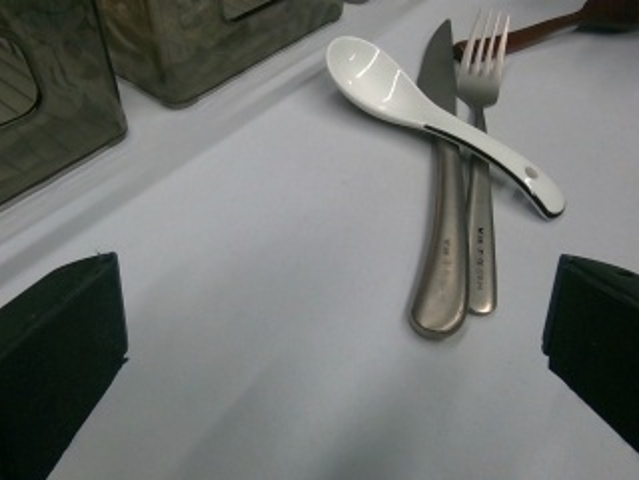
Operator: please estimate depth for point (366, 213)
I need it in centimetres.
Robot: 18.3
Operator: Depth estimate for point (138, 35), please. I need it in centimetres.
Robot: 18.9
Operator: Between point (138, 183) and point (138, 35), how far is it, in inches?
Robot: 2.7
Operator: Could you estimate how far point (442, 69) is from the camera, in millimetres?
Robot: 251
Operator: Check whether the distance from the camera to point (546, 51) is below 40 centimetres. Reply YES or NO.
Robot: YES.
